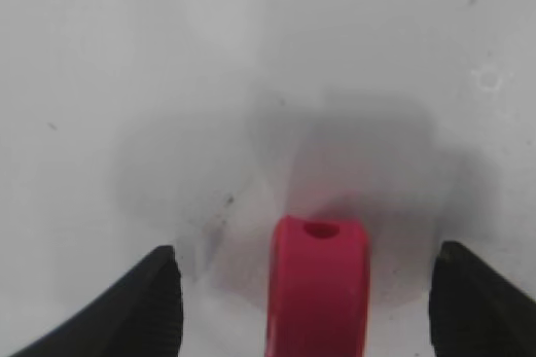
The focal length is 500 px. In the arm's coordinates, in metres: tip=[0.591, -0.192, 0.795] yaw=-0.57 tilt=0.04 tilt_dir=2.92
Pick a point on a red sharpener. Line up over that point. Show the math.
Red sharpener: pixel (317, 316)
Going straight down, the gripper lands at: (304, 259)
Error right in the image: about 0.003 m
Error up in the image: about 0.006 m (measured in the arm's xy plane; from this camera angle, the point appears below the landing spot)
Image right, in the arm's axes = (cos(yaw), sin(yaw)) = (cos(-0.57), sin(-0.57)) = (0.842, -0.540)
Image up, in the arm's axes = (-sin(yaw), cos(yaw)) = (0.540, 0.842)
Move = error right * image right + error up * image up = 0.003 * (0.842, -0.540) + 0.006 * (0.540, 0.842) = (0.006, 0.003) m
New position = tip + move = (0.591, -0.192) + (0.006, 0.003) = (0.597, -0.189) m
Length of the move = sqrt(0.006^2 + 0.003^2) = 0.007 m
Lined up already (within 0.02 m)? 0.007 < 0.02, so yes
